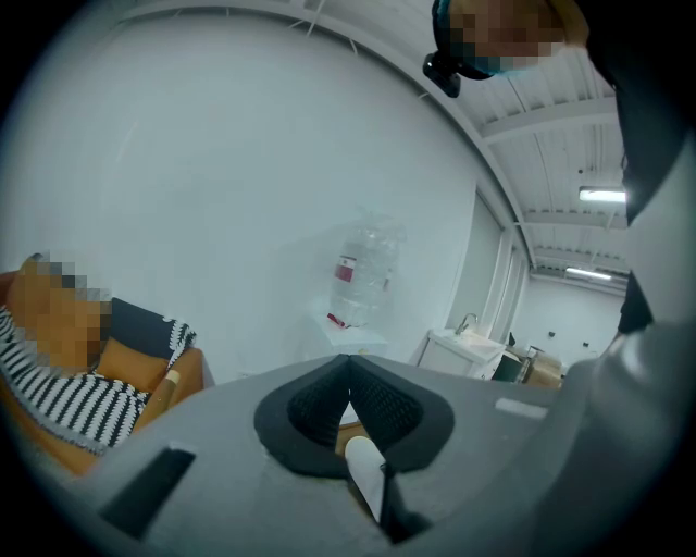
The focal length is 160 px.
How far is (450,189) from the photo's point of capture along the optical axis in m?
1.212

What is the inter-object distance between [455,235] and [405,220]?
0.654 meters

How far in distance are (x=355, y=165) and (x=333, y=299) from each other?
2.409 ft

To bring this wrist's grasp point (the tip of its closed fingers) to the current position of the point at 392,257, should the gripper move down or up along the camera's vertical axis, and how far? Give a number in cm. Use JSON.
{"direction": "up", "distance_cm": 13.6}

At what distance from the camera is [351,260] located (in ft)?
2.187

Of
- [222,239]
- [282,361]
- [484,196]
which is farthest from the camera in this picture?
[484,196]

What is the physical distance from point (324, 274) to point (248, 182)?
0.580 metres

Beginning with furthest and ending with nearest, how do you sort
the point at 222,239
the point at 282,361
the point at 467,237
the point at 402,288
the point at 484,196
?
the point at 484,196 > the point at 467,237 > the point at 402,288 > the point at 282,361 > the point at 222,239

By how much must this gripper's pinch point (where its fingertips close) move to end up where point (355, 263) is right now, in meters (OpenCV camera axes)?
(0.017, -0.103, 0.547)

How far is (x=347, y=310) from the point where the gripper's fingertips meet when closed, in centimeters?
58.0

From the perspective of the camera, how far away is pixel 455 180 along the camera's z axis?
1.233m

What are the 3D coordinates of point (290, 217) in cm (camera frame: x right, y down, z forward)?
(-27.4, -28.0, 72.9)

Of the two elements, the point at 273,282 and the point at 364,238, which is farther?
the point at 273,282

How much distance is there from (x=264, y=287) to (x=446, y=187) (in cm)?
153.6

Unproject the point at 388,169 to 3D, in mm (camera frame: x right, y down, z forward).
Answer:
(250, -672, 911)

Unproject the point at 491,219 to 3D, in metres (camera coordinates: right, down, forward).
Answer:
(2.258, -0.906, 2.058)

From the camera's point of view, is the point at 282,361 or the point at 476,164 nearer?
the point at 282,361

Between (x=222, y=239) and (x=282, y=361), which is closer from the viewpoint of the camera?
(x=222, y=239)

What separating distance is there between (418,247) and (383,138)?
2.527 ft

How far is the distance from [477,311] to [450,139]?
7.875 feet

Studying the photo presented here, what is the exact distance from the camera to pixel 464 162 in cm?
129.6

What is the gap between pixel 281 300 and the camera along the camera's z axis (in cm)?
77.1

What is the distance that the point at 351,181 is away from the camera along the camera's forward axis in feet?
2.707

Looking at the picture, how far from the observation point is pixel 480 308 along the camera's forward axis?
2.231m

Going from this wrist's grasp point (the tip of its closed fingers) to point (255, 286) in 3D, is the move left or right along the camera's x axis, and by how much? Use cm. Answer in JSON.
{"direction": "left", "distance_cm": 44.9}

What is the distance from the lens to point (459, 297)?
1.776 m

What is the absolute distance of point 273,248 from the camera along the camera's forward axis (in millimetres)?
720
